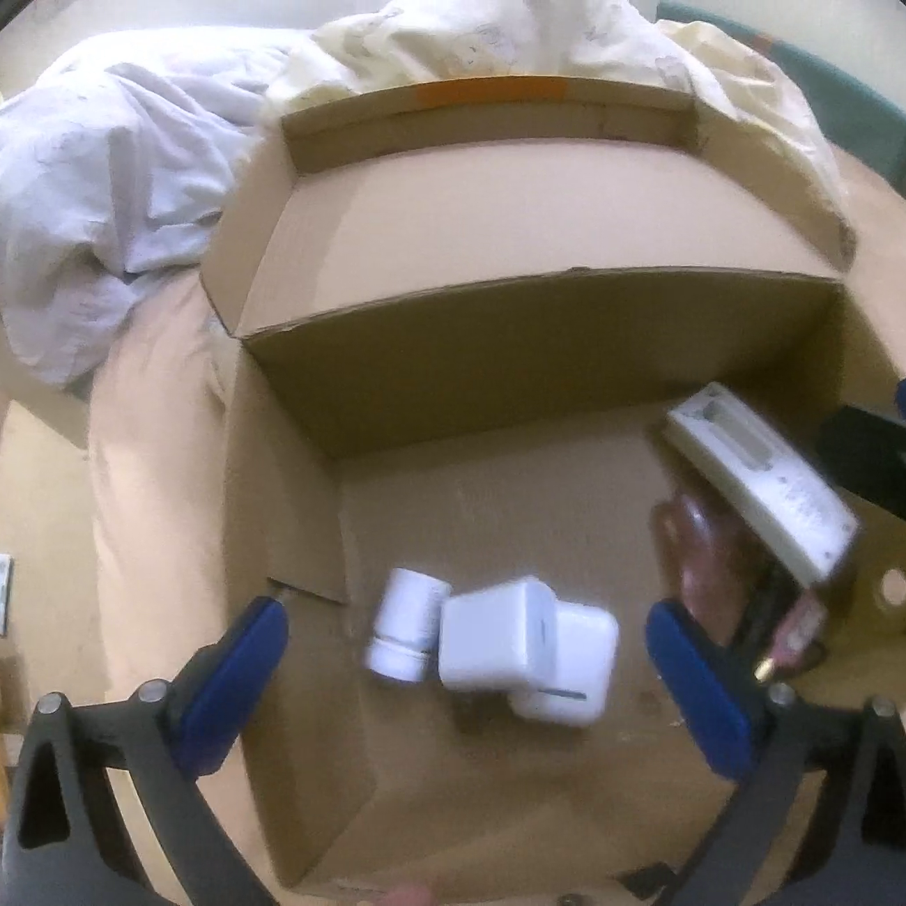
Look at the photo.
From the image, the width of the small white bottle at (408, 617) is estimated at 27 millimetres.
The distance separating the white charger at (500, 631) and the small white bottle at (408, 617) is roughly 41 millimetres.
